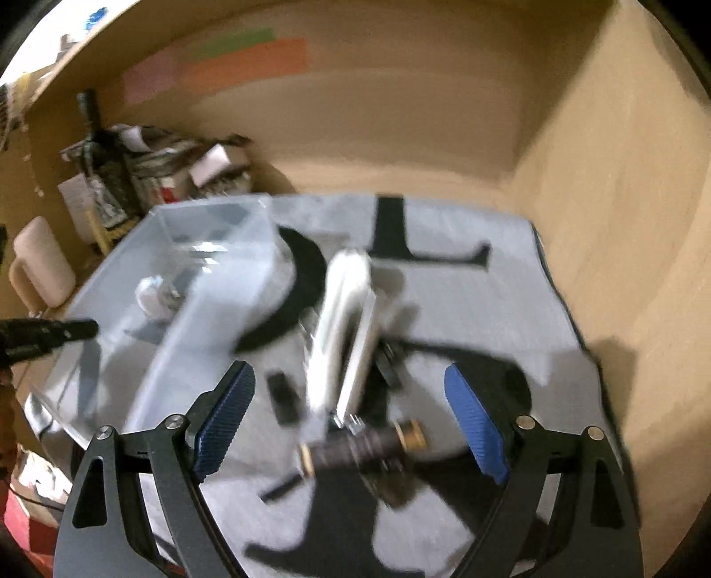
distance from camera to pixel 417,182: 40.1 cm
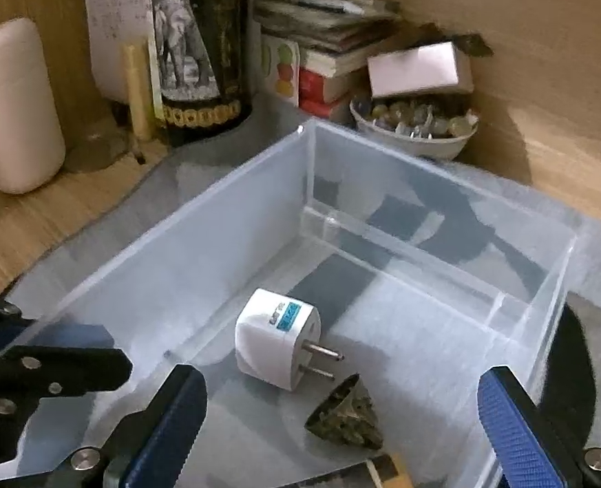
distance from camera to pixel 15,129: 29.6 cm
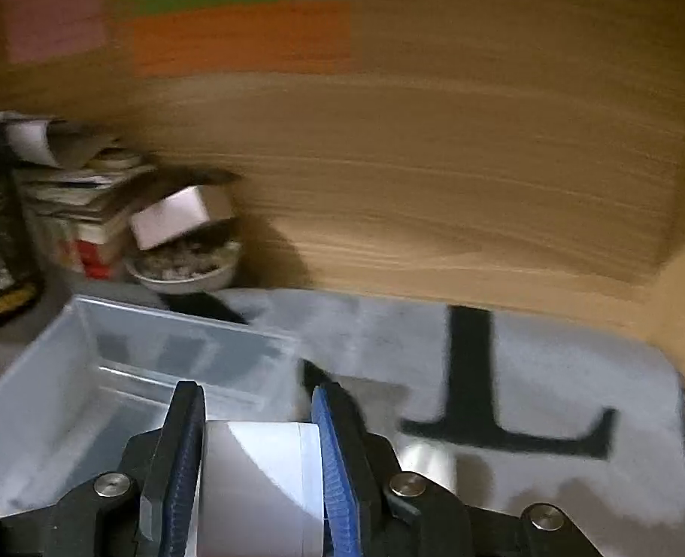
distance from camera to pixel 495,238: 41.8 cm
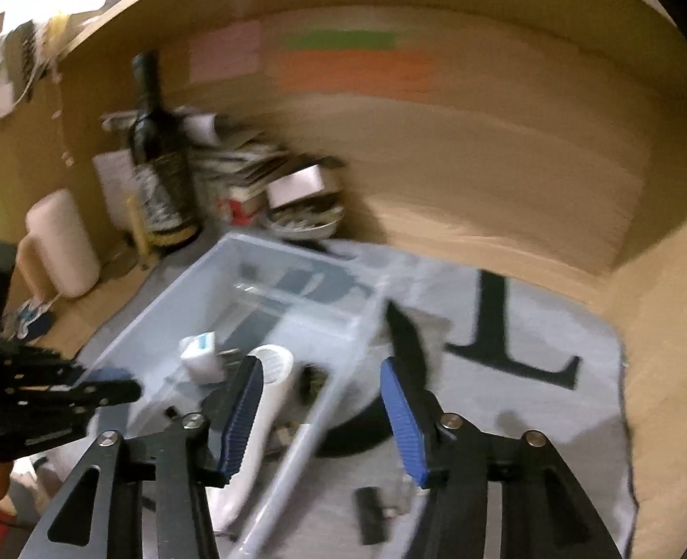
distance from camera to pixel 559,300: 30.7 cm
